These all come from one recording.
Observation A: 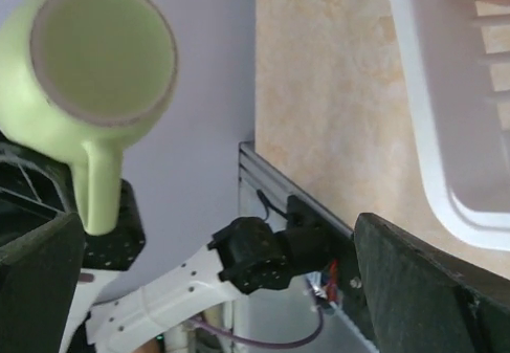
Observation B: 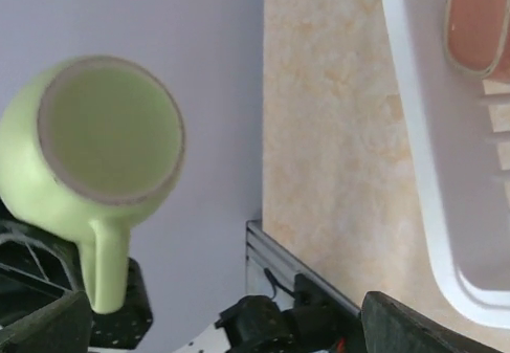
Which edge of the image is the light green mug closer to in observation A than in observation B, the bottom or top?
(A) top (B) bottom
A
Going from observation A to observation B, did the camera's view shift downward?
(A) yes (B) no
B
